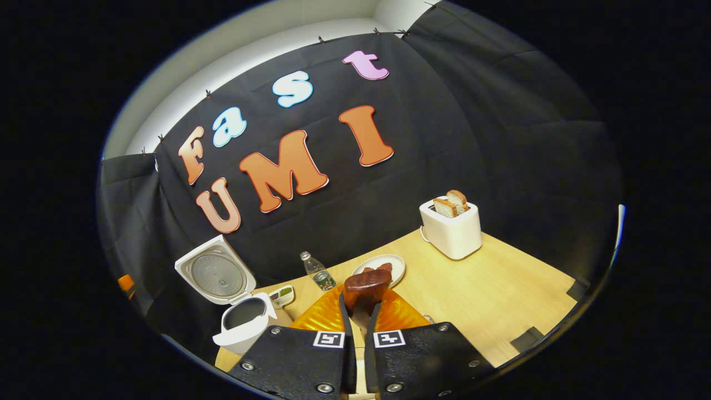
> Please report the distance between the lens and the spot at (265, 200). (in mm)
743 millimeters
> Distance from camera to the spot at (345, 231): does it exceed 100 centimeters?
no
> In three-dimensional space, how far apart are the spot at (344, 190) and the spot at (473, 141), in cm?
73.9 centimeters
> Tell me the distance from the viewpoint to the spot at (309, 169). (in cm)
73.4 centimeters
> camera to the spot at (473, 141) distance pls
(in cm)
75.5 centimeters
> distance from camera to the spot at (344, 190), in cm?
77.3 centimeters
